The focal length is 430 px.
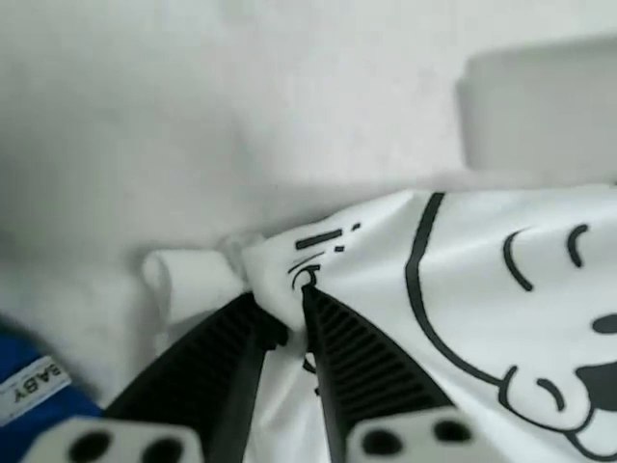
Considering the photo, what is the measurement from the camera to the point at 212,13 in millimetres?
122

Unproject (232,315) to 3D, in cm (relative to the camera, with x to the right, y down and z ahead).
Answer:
(-2.0, 2.2, 11.6)

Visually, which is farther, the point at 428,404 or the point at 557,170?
the point at 557,170

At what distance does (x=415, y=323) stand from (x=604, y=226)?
2.61 inches

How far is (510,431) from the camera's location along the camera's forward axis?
151mm

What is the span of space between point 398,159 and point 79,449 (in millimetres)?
113

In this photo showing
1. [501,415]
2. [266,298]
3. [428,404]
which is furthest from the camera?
[501,415]

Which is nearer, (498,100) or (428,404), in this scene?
(428,404)

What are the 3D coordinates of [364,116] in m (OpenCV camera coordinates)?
(0.017, -0.036, 0.134)

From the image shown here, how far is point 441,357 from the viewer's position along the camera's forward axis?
0.481ft

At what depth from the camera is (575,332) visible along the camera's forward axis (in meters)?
0.146

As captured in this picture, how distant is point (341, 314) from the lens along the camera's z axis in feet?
0.387

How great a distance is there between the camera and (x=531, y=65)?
13.0 centimetres

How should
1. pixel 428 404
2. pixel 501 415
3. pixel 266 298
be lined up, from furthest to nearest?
pixel 501 415, pixel 266 298, pixel 428 404

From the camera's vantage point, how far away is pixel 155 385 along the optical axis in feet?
0.295

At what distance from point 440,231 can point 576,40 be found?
6.8 centimetres

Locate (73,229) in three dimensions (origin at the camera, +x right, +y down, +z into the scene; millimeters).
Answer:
(-76, -1, 142)

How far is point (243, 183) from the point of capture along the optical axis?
0.140 m

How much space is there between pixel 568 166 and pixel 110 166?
14.6cm

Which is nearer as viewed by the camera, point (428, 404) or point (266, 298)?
point (428, 404)

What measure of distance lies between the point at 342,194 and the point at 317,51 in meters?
0.044

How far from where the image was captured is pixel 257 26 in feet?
0.403
